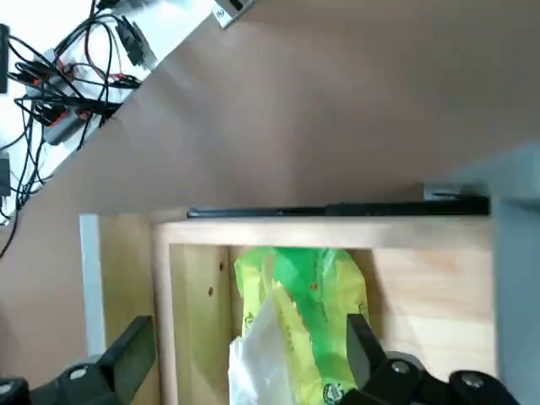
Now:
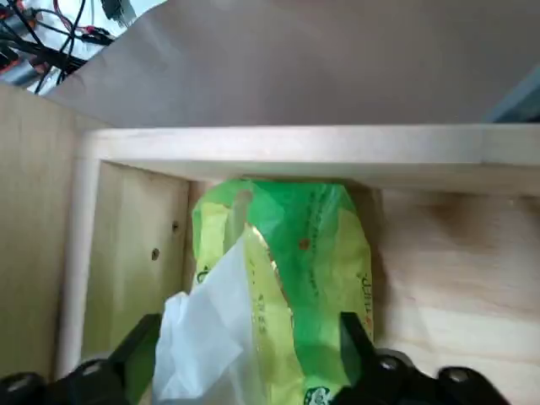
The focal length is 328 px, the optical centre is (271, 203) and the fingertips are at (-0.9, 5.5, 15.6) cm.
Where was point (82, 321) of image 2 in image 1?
[173, 350]
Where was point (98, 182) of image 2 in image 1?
[170, 259]
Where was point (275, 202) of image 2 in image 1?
[290, 262]
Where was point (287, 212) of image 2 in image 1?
[299, 267]
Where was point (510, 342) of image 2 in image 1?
[476, 338]
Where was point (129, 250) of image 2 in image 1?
[194, 295]
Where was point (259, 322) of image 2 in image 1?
[289, 344]
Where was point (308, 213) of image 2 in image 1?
[315, 266]
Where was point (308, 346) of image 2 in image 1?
[323, 356]
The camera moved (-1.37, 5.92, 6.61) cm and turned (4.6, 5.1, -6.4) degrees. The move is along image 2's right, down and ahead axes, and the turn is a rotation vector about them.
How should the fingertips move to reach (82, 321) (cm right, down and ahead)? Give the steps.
Match in image 1: (173, 350)
Lens distortion: small
Corrected for the turn = (173, 350) rotated by (-4.6, -5.1, 6.4) degrees = (117, 374)
Parallax in y = 374 - 321 = 53 px
Pixels from centre = 374 - 203 = 171 px
Depth = (focal length × move down - pixels from centre × move ahead) / parallax = (328 × 5.92 - 171 × 6.61) / 53 = (1941.76 - 1130.31) / 53 = 811.45 / 53 = 15.3 cm
Right of the camera = (x - centre x) × depth / focal length = (82 - 271) × 15.3 / 328 = -8.8 cm
Down from the camera = (y - centre y) × depth / focal length = (321 - 203) × 15.3 / 328 = 5.5 cm
Offset = (right, down, depth) - fingertips = (-8.8, 5.5, 15.3) - (-0.9, 5.5, 15.6) = (-7.9, 0.0, -0.3) cm
Between the fingers? no
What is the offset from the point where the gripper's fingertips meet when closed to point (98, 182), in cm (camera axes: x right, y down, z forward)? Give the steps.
Match in image 1: (170, 259)
Lens distortion: small
Corrected for the turn = (170, 259) rotated by (-4.6, -5.1, 6.4) degrees = (128, 275)
Parallax in y = 275 - 182 = 93 px
Pixels from centre = 275 - 203 = 72 px
Depth = (focal length × move down - pixels from centre × move ahead) / parallax = (328 × 5.92 - 72 × 6.61) / 93 = (1941.76 - 475.92) / 93 = 1465.84 / 93 = 15.8 cm
Right of the camera = (x - centre x) × depth / focal length = (98 - 271) × 15.8 / 328 = -8.3 cm
Down from the camera = (y - centre y) × depth / focal length = (182 - 203) × 15.8 / 328 = -1.0 cm
Offset = (right, down, depth) - fingertips = (-8.3, -1.0, 15.8) - (-0.9, 5.5, 15.6) = (-7.4, -6.5, 0.2) cm
Between the fingers? no
